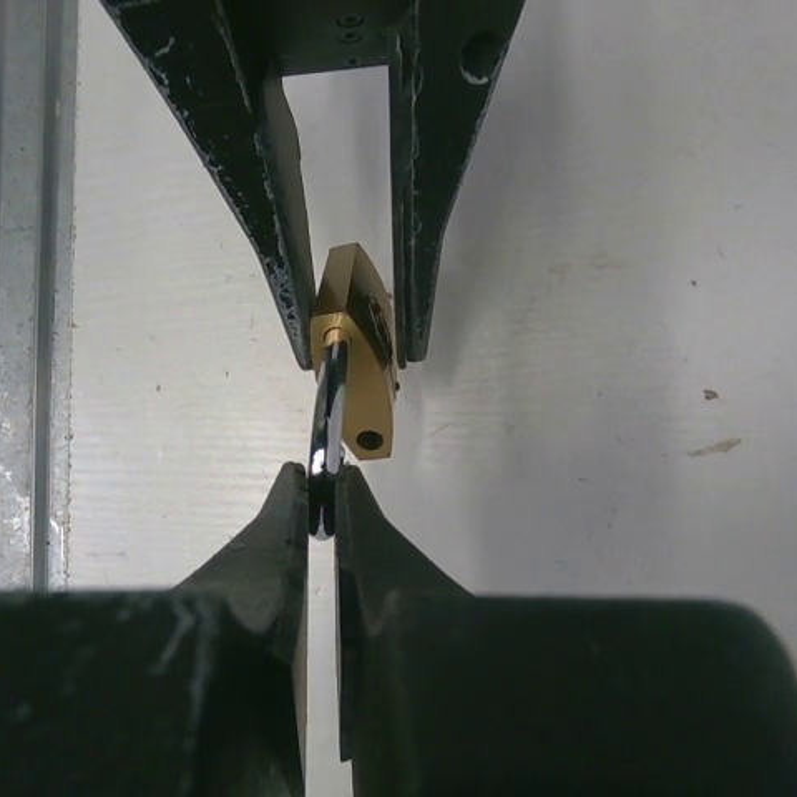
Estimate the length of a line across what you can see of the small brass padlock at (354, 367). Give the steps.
True span ~ 5.9 cm
Edge pixels: (345, 244), (362, 458)
Span in the image = sqrt((362 - 345)**2 + (458 - 244)**2) = 215 px
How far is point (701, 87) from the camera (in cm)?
20.3
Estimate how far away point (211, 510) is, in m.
0.242
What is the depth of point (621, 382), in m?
0.205
